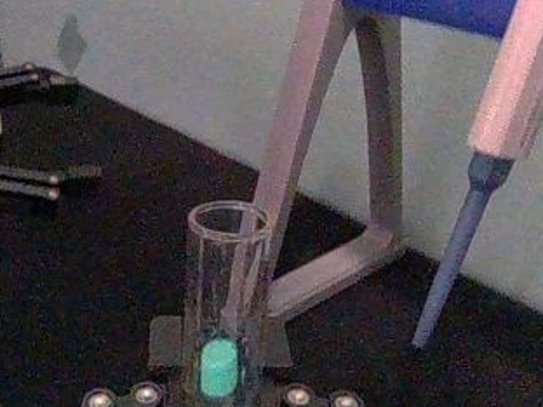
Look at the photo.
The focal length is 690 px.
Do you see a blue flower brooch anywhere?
Nope.
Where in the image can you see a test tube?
x=225, y=279
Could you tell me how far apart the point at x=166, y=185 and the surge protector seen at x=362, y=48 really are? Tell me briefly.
I don't see any surge protector in this image.
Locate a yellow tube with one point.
I can't see the yellow tube here.
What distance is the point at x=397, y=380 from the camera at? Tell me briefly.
The point at x=397, y=380 appears at a camera distance of 16.4 inches.
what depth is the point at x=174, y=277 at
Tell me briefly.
In this image, the depth of the point at x=174, y=277 is roughly 19.0 inches.
